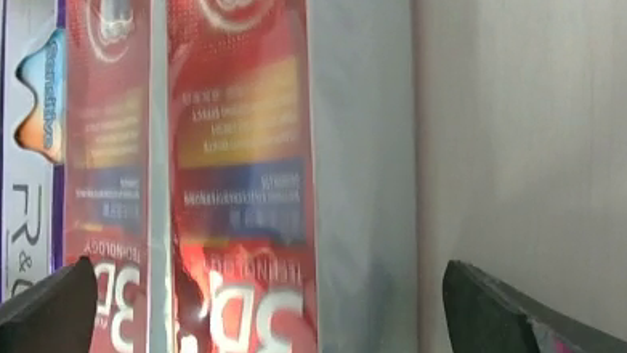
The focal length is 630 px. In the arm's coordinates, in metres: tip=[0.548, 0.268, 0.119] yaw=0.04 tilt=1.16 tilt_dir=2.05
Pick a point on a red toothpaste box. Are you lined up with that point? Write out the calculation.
Red toothpaste box: at (114, 220)
Going straight down, the gripper lands at: (269, 278)
Gap right in the picture ~ -0.065 m
Gap up in the picture ~ 0.017 m
Picture right, in the arm's axes = (cos(yaw), sin(yaw)) = (cos(0.04), sin(0.04)) = (0.999, 0.040)
Picture up, in the arm's axes = (-sin(yaw), cos(yaw)) = (-0.040, 0.999)
Move = gap right * picture right + gap up * picture up = -0.065 * (0.999, 0.040) + 0.017 * (-0.040, 0.999) = (-0.066, 0.014) m
Goal = tip + move = (0.548, 0.268) + (-0.066, 0.014) = (0.482, 0.282) m
Distance to move = sqrt((-0.066)**2 + 0.014**2) = 0.067 m
Lined up (within 0.02 m)? 0.067 >= 0.02, so no
